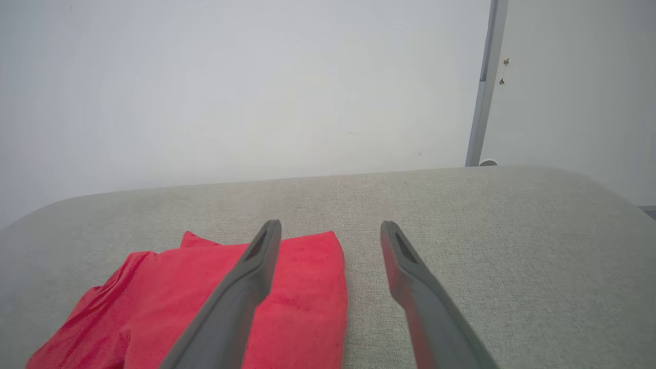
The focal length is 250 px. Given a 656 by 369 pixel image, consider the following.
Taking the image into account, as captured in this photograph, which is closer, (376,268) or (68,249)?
(376,268)

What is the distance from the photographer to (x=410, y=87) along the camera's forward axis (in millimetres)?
500

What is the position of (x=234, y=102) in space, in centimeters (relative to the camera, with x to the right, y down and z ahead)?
(-19.4, -17.3, 53.5)

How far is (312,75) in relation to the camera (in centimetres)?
50.0

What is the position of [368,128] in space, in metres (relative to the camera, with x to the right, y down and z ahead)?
(0.091, -0.120, 0.549)

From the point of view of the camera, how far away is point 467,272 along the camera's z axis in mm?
221

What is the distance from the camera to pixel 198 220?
0.34 meters

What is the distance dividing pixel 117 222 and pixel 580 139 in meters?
0.94

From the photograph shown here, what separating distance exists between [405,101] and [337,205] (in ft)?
1.01

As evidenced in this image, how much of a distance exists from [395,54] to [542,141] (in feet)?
1.31

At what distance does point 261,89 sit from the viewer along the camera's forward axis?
51.9cm

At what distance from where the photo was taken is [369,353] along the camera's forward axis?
178 millimetres

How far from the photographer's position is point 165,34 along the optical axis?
46.9 centimetres

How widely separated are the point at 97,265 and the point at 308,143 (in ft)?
1.35

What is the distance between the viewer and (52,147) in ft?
1.99

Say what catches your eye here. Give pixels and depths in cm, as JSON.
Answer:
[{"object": "garment", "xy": [303, 297], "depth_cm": 17.2}]

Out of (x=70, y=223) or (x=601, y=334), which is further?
(x=70, y=223)

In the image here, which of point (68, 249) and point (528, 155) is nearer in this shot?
point (68, 249)
